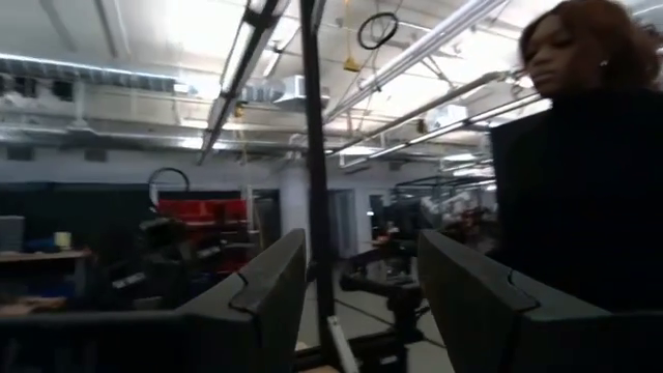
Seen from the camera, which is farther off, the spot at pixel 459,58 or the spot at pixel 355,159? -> spot at pixel 355,159
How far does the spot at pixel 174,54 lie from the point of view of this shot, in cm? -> 346
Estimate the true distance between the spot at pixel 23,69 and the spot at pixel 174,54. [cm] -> 144
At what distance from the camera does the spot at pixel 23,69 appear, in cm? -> 328
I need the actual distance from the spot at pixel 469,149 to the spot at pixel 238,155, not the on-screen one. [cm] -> 401
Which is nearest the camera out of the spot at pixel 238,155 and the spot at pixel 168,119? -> spot at pixel 168,119
